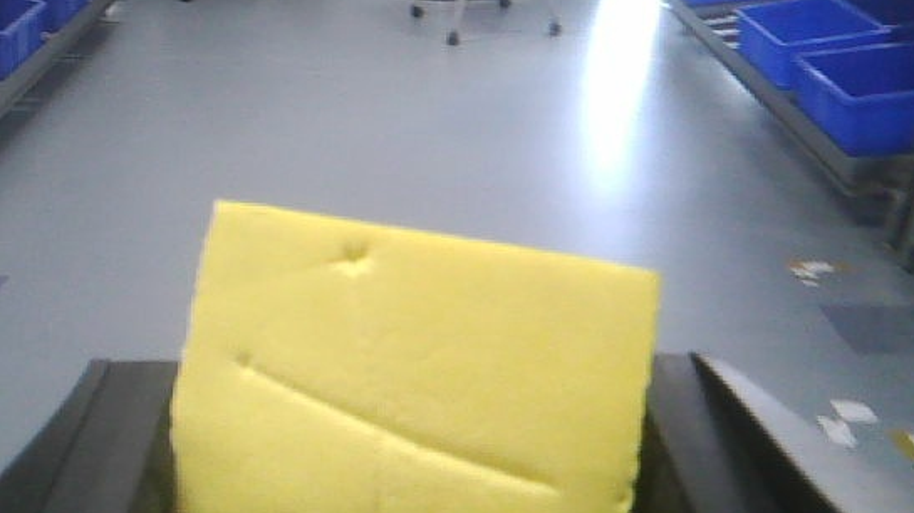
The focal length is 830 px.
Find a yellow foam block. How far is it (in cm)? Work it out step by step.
Pixel: (410, 406)
Endpoints: (173, 405), (634, 466)
Apparent size = sqrt((634 - 173)^2 + (466 - 405)^2) = 465 px
True size: about 5.2 cm
Distance from the camera = focal length * true size / apparent size = 830 * 5.2 / 465 = 9.3 cm
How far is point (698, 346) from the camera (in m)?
1.786
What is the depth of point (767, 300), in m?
1.914
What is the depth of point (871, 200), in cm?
229.9
